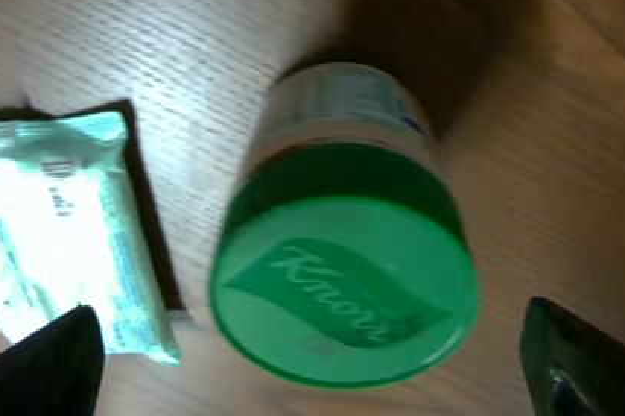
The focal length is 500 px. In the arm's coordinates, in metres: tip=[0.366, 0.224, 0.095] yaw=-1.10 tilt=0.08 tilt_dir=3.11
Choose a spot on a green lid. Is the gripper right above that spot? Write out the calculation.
Green lid: pixel (345, 290)
Where the gripper would land: (306, 269)
Offset right in the image ≈ 0.009 m
Offset up in the image ≈ -0.007 m
Image right, in the arm's axes = (cos(yaw), sin(yaw)) = (cos(-1.10), sin(-1.10)) = (0.454, -0.891)
Image up, in the arm's axes = (-sin(yaw), cos(yaw)) = (0.891, 0.454)
Move = offset right · image right + offset up · image up = 0.009 · (0.454, -0.891) + (-0.007) · (0.891, 0.454) = (-0.002, -0.011) m
New position = tip + move = (0.366, 0.224) + (-0.002, -0.011) = (0.364, 0.213) m
Distance to move = √((-0.002)² + (-0.011)²) = 0.011 m
Lined up (within 0.02 m)? 0.011 < 0.02, so yes
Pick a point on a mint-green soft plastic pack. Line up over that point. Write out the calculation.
Mint-green soft plastic pack: pixel (28, 181)
Where the gripper would land: (306, 269)
Offset right in the image ≈ -0.111 m
Offset up in the image ≈ -0.021 m (measured parallel to the ground, though from here the point appears above the landing spot)
Image right, in the arm's axes = (cos(yaw), sin(yaw)) = (cos(-1.10), sin(-1.10)) = (0.454, -0.891)
Image up, in the arm's axes = (-sin(yaw), cos(yaw)) = (0.891, 0.454)
Move = offset right · image right + offset up · image up = -0.111 · (0.454, -0.891) + (-0.021) · (0.891, 0.454) = (-0.069, 0.089) m
New position = tip + move = (0.366, 0.224) + (-0.069, 0.089) = (0.297, 0.313) m
Distance to move = √((-0.069)² + 0.089²) = 0.113 m
Lined up before moving (within 0.02 m)? 0.113 ≥ 0.02, so no
